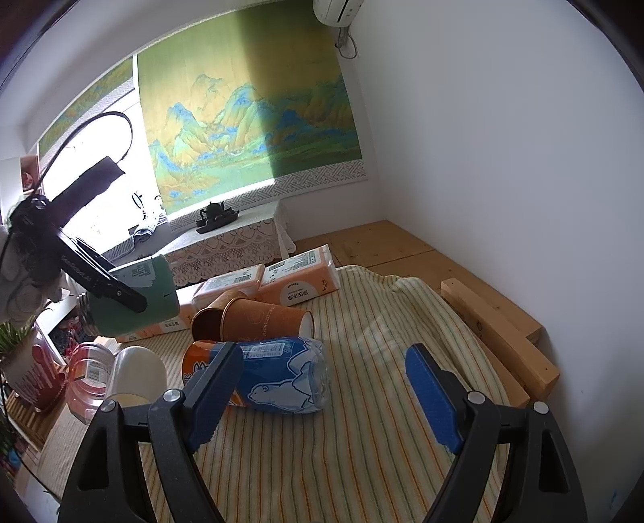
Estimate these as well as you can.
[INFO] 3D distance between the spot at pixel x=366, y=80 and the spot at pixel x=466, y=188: 104.5 centimetres.
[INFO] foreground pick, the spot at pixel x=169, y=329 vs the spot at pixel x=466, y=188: The spot at pixel x=169, y=329.
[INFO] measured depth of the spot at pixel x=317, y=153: 152.6 centimetres.
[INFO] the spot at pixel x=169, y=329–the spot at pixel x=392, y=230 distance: 143.2 centimetres.
